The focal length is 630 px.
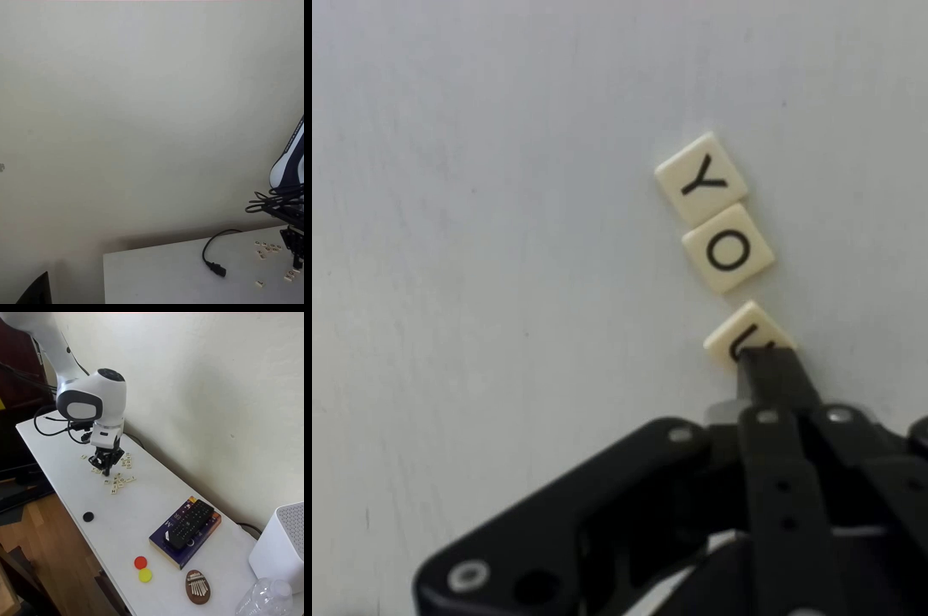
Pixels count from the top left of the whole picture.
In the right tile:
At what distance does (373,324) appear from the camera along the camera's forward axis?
0.648 ft

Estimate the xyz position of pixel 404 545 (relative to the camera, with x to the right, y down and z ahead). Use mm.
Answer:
(-72, 79, 214)

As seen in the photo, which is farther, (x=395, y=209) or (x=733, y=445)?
(x=395, y=209)

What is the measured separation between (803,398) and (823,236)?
4.8 cm

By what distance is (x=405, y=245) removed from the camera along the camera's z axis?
18.9 cm

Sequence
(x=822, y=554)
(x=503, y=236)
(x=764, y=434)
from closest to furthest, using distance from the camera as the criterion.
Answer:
1. (x=822, y=554)
2. (x=764, y=434)
3. (x=503, y=236)

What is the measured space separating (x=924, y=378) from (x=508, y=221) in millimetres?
122

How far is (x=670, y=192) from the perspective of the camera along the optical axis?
0.544ft

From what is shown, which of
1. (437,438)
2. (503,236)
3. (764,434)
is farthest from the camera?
(437,438)

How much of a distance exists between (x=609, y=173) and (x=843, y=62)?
0.213 feet

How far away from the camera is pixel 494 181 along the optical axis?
0.178 meters

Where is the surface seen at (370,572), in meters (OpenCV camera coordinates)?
(-0.085, 0.091, 0.220)

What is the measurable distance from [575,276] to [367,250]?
65mm

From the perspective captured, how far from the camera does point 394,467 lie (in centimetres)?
20.8

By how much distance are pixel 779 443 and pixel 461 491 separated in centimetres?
12.4

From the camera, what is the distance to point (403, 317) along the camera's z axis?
0.639 ft

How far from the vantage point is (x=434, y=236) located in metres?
0.186

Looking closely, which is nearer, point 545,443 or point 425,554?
point 545,443

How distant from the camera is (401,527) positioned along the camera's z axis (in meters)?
0.213

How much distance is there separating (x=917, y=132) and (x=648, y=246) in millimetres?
74

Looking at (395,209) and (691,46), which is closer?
(691,46)

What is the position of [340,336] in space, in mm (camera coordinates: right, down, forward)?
(-87, 9, 201)

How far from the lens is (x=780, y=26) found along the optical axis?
153mm
